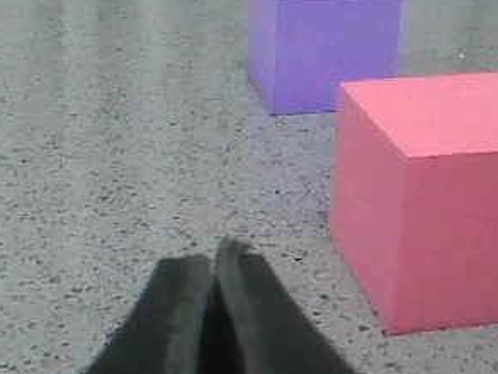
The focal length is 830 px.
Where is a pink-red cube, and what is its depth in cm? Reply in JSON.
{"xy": [466, 181], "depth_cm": 23.3}
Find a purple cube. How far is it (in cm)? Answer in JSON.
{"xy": [327, 19], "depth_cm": 38.7}
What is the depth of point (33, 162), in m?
0.355
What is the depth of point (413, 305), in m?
0.247
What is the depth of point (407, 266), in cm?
24.1
